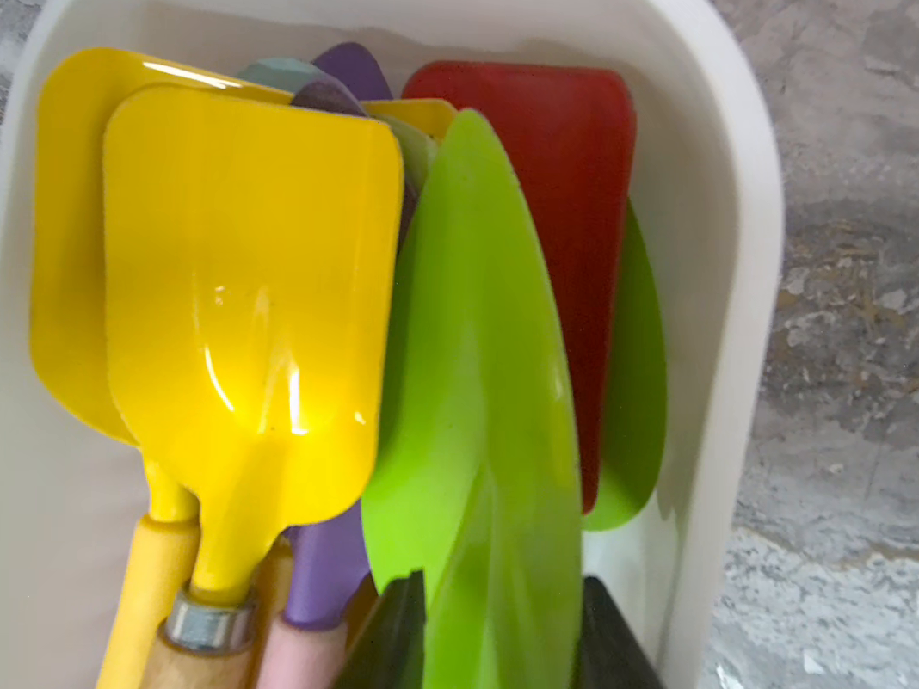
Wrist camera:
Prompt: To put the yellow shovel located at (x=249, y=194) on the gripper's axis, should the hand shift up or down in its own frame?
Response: up

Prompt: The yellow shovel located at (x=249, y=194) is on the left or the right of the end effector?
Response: left

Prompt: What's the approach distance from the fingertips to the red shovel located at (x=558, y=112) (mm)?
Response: ~59 mm

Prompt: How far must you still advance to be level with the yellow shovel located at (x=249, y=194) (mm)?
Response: ~34 mm

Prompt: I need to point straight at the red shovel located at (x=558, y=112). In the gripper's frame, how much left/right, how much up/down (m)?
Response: right: 0.011 m, up: 0.063 m

